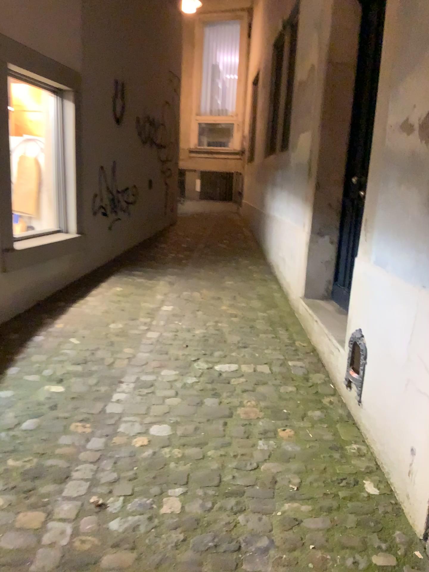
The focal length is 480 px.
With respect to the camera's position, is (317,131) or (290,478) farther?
(317,131)

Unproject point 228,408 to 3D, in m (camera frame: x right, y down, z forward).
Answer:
(0.07, 0.62, 2.29)

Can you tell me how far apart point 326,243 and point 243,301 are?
829 millimetres

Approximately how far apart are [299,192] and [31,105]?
7.87 feet

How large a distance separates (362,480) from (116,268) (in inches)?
130

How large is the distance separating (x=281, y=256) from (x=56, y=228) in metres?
1.99

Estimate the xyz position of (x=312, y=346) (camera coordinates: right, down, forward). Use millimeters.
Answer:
(627, 421, 3010)

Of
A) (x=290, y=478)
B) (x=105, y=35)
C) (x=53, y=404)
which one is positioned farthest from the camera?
(x=105, y=35)

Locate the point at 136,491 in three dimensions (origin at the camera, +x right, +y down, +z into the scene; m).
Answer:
(-0.28, 0.77, 1.74)

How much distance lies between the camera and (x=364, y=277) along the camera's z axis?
2.15 meters

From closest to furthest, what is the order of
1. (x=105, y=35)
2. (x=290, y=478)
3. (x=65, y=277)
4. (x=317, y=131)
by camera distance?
1. (x=290, y=478)
2. (x=317, y=131)
3. (x=65, y=277)
4. (x=105, y=35)

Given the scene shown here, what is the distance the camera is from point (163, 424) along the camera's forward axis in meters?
2.15

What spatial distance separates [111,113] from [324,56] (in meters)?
2.31

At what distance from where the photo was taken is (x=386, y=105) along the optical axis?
199 centimetres

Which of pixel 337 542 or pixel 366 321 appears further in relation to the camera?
pixel 366 321

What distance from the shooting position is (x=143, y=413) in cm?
223

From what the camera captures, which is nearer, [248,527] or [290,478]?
[248,527]

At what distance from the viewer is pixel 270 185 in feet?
16.4

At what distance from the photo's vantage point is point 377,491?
1762 mm

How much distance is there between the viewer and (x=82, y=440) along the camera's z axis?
2.02 meters

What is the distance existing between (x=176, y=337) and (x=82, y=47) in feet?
8.57

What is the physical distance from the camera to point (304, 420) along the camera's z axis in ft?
7.27

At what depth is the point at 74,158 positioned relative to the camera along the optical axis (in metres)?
3.96
